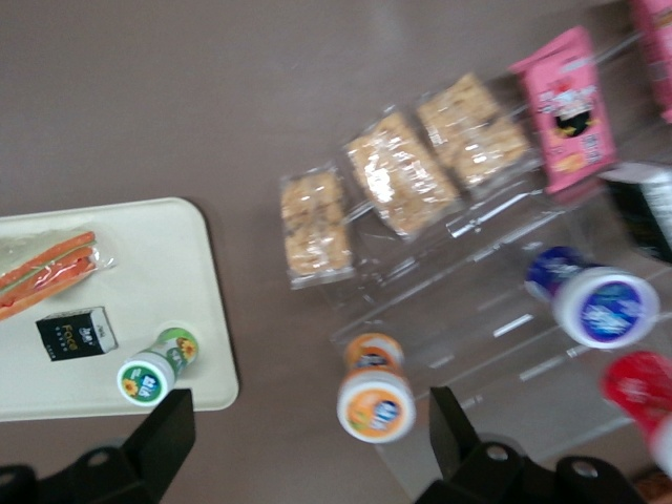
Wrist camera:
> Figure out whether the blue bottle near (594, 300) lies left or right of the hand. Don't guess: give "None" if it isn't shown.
Right.
